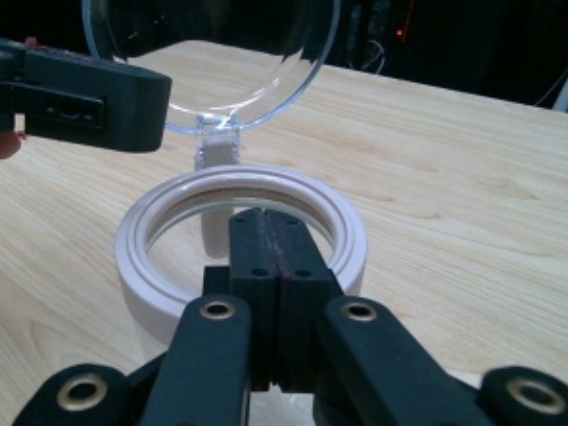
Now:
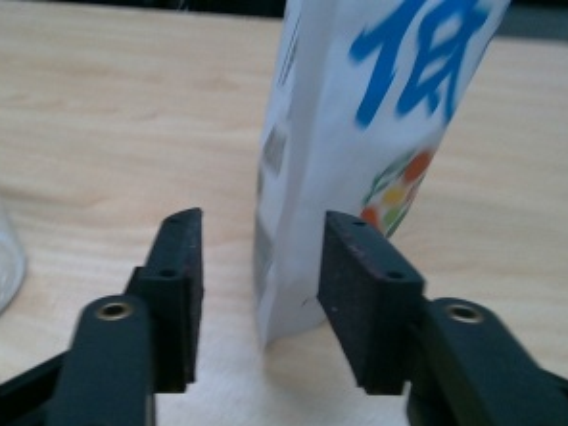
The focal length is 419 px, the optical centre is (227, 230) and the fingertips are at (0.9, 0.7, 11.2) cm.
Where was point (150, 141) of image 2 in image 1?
[441, 248]
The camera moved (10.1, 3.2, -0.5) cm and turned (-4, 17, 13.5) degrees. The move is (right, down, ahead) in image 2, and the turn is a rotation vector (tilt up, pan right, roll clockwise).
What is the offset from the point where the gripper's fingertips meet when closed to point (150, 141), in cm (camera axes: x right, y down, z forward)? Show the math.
Same point in image 1: (441, 248)
Lens distortion: small
With the camera's turn undone = (441, 248) rotated by (4, -17, -13.5) degrees = (298, 186)
Parallax in x = 298 − 150 = 148 px
Pixels from centre = 298 − 227 = 71 px
Depth = (focal length × move right − pixels from centre × move ahead) / parallax = (419 × 10.1 − 71 × (-0.5)) / 148 = (4231.9 − (-35.5)) / 148 = 4267.4 / 148 = 28.8 cm
Right of the camera = (x − centre x) × depth / focal length = (150 − 227) × 28.8 / 419 = -5.3 cm
Down from the camera = (y − centre y) × depth / focal length = (141 − 230) × 28.8 / 419 = -6.1 cm
Offset = (right, down, depth) − fingertips = (-5.3, -6.1, 28.8) − (0.9, 0.7, 11.2) = (-6.2, -6.8, 17.6) cm
Between the fingers? no
